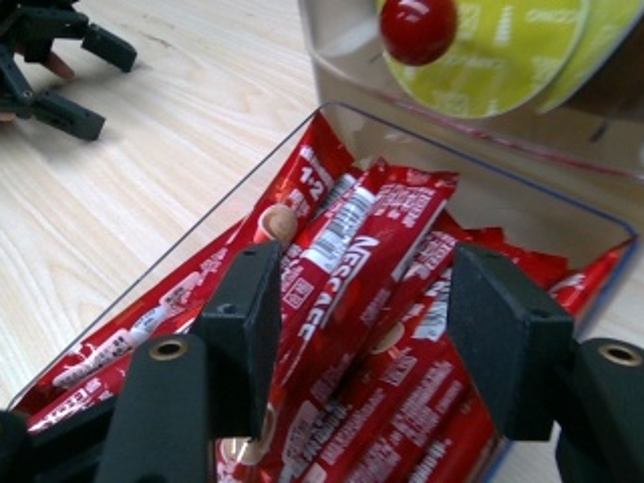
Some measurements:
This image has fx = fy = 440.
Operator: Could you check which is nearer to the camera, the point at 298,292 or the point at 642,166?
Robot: point at 642,166
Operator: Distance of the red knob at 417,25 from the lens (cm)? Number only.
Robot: 9.2
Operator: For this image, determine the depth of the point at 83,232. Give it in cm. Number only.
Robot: 26.6
